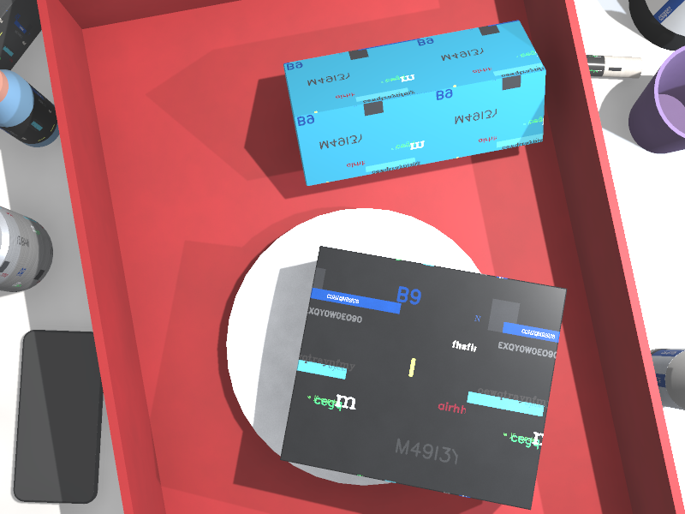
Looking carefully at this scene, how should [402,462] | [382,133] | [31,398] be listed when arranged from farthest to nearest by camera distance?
[31,398] > [382,133] > [402,462]

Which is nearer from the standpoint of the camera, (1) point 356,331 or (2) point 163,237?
(1) point 356,331

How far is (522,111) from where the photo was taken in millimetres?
776

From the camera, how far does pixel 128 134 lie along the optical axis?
0.85m

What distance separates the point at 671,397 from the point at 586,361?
9.6cm

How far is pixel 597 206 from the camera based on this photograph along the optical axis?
29.86 inches

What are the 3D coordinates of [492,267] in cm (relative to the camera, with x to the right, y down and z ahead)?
(13.0, 0.9, 84.0)

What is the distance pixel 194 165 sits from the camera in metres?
0.84

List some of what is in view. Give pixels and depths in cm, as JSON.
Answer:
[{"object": "battery", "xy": [615, 66], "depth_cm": 84.1}]

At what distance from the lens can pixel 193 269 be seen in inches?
32.94

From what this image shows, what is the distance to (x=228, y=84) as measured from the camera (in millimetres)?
851

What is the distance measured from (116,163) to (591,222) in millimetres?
404

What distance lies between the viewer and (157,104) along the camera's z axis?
849mm

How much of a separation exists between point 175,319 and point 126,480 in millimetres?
168

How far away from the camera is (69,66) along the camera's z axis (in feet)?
2.54

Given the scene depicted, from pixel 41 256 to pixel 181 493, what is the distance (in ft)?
0.75

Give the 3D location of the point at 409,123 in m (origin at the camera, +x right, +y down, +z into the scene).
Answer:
(0.053, -0.105, 0.767)

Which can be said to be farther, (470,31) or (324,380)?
(470,31)
